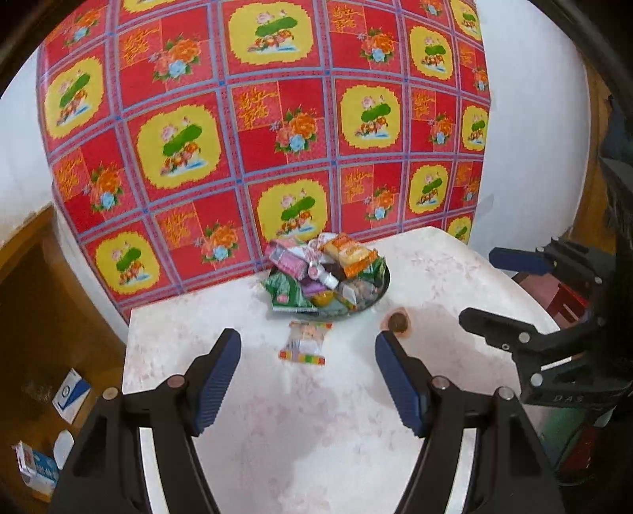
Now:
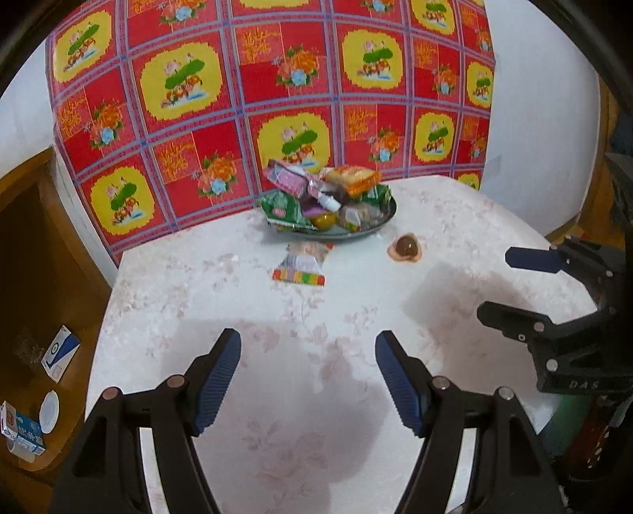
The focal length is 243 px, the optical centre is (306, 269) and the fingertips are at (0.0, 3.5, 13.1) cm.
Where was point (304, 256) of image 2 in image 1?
[307, 341]
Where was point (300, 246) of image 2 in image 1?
[302, 329]
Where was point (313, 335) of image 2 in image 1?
[316, 410]
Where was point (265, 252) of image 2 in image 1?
[270, 327]
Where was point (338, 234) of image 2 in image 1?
[336, 310]
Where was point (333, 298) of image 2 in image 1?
[333, 377]
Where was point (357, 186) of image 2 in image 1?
[354, 267]
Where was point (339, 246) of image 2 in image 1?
[337, 325]
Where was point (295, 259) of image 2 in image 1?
[299, 343]
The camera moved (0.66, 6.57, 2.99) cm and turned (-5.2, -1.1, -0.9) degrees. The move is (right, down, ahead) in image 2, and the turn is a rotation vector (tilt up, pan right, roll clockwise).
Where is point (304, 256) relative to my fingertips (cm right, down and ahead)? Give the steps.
Same point in image 1: (307, 341)
Lens distortion: small
Without the rotation = (307, 341) rotated by (5.2, 1.1, 0.9) degrees = (311, 318)
Parallax in y = 318 − 256 = 62 px
Pixels from centre = 318 − 269 = 49 px
Depth = (focal length × move down − pixels from centre × move ahead) / parallax = (243 × 6.57 − 49 × 2.99) / 62 = (1596.51 − 146.51) / 62 = 1450 / 62 = 23.4 cm
Right of the camera = (x − centre x) × depth / focal length = (304 − 306) × 23.4 / 243 = -0.2 cm
Down from the camera = (y − centre y) × depth / focal length = (256 − 269) × 23.4 / 243 = -1.3 cm
Offset = (right, down, depth) − fingertips = (-0.2, -1.3, 23.4) − (0.0, 3.5, 13.1) = (-0.2, -4.8, 10.3) cm
Between the fingers? no
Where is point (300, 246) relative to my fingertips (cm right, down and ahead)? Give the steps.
Same point in image 1: (302, 329)
Lens distortion: small
Without the rotation = (302, 329) rotated by (5.2, 1.1, 0.9) degrees = (306, 306)
Parallax in y = 306 − 246 = 60 px
Pixels from centre = 306 − 269 = 37 px
Depth = (focal length × move down − pixels from centre × move ahead) / parallax = (243 × 6.57 − 37 × 2.99) / 60 = (1596.51 − 110.63) / 60 = 1485.88 / 60 = 24.8 cm
Right of the camera = (x − centre x) × depth / focal length = (300 − 306) × 24.8 / 243 = -0.6 cm
Down from the camera = (y − centre y) × depth / focal length = (246 − 269) × 24.8 / 243 = -2.3 cm
Offset = (right, down, depth) − fingertips = (-0.6, -2.3, 24.8) − (0.0, 3.5, 13.1) = (-0.6, -5.8, 11.7) cm
Between the fingers? no
